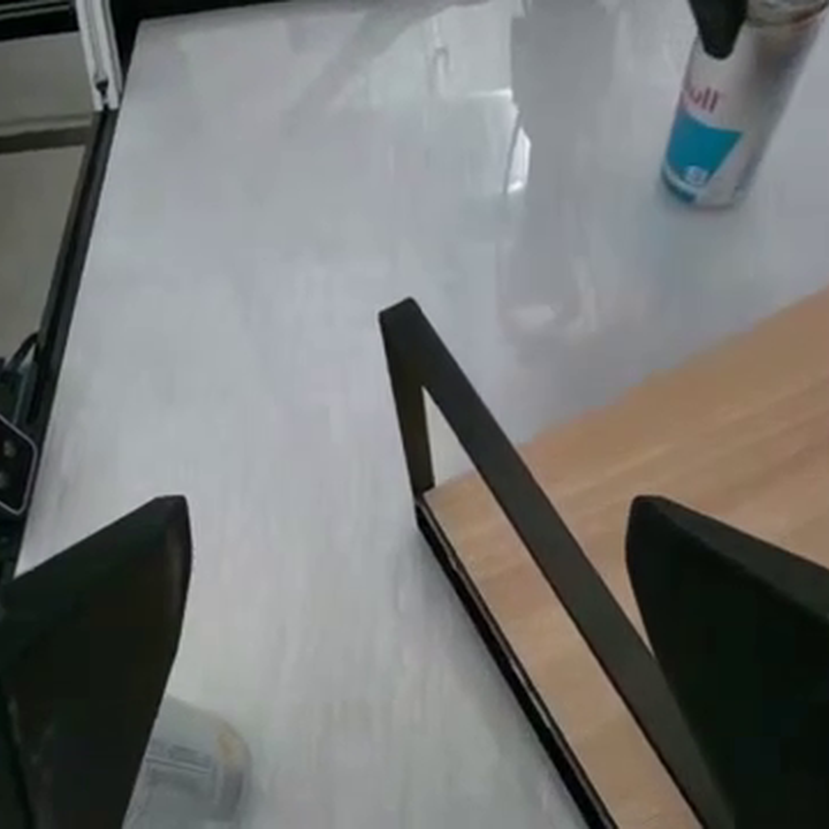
> Which way, and how far, should the hand shift sideways to be centered on the blue-tabbed silver can at column 740, row 84? No need to be exact. Spell it out.
seven inches to the right
> How far in front of the end effector tip, along its axis, is the blue-tabbed silver can at column 740, row 84? No need to be exact. Spell it out.
twelve inches
